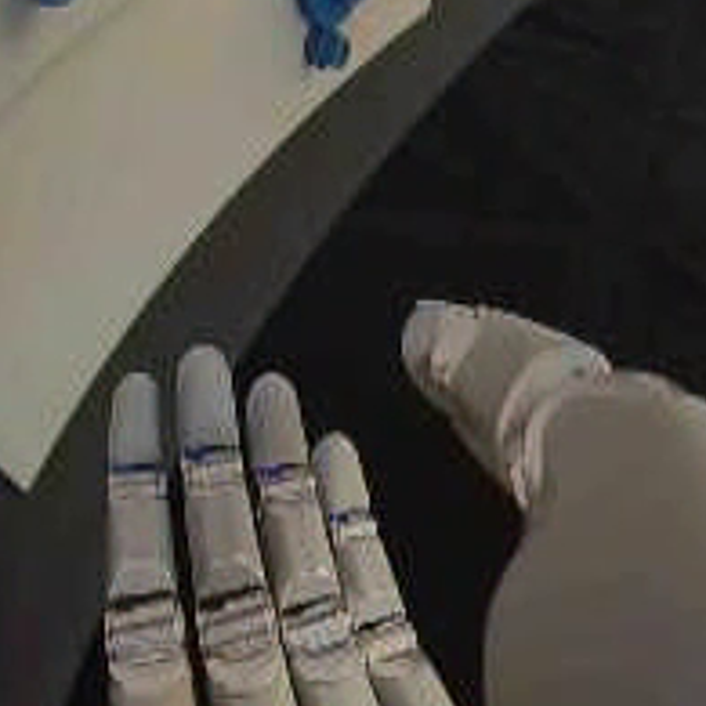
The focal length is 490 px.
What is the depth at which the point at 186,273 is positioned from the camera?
0.273 m

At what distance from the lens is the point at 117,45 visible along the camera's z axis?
164 millimetres

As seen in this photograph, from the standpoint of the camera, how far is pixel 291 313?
0.390 meters

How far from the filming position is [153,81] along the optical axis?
0.622ft

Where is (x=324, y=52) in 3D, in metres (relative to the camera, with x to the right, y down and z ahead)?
(-0.022, -0.135, 0.266)

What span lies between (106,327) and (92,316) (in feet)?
0.037

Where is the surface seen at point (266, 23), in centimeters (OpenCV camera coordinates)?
(-4.8, -13.1, 23.2)

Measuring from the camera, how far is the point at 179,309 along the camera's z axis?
0.278 meters

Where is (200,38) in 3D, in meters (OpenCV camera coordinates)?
(-0.069, -0.109, 0.201)

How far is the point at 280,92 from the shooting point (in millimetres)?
270

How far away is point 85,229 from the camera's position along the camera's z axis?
0.188m

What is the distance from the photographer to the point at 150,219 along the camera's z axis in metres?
0.222

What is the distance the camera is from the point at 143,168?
0.674ft
